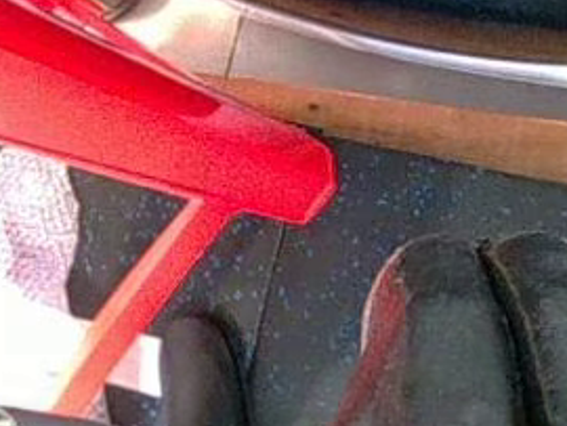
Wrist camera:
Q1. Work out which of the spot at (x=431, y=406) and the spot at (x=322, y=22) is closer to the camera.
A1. the spot at (x=431, y=406)

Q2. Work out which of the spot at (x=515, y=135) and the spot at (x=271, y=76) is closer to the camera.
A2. the spot at (x=515, y=135)

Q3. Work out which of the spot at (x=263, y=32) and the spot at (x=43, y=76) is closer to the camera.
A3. the spot at (x=43, y=76)

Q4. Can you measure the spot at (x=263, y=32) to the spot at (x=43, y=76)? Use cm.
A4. 45.9 centimeters

